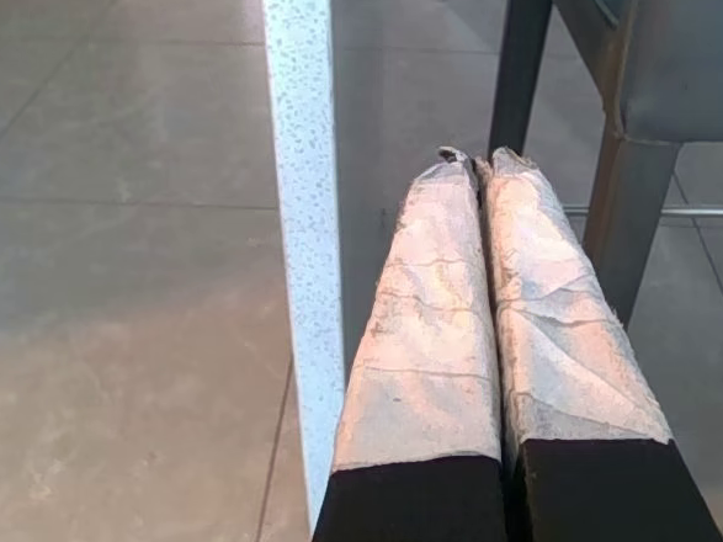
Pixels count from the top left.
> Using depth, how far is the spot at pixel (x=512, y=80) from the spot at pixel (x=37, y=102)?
That's roughly 104.7 cm.
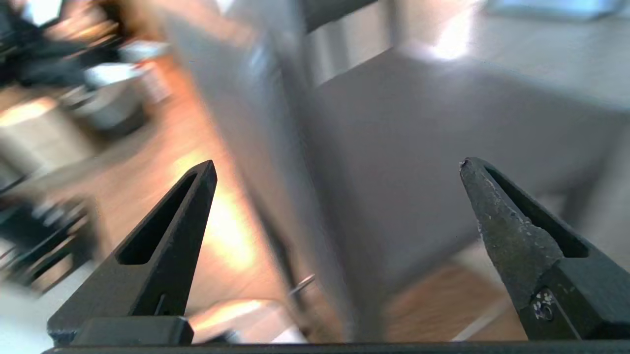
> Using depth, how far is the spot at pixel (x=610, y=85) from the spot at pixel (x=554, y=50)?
That's roughly 40.0 cm.
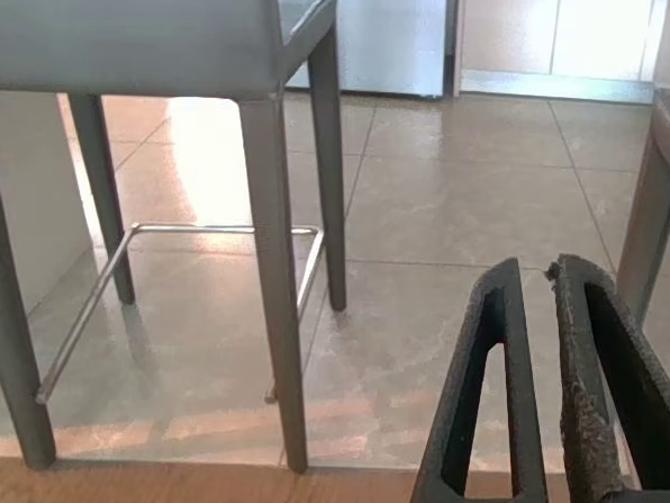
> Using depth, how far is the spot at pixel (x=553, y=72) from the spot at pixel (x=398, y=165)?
That's roughly 84.5 cm.
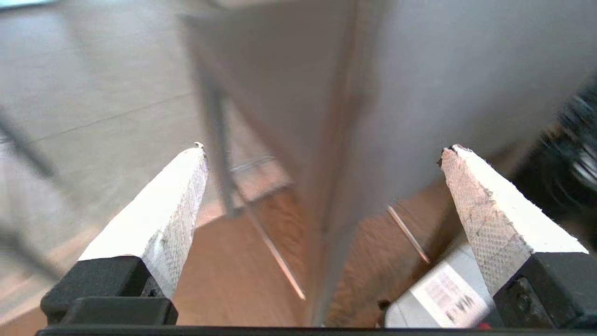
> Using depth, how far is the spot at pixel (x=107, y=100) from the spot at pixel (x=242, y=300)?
That's roughly 100.3 cm.
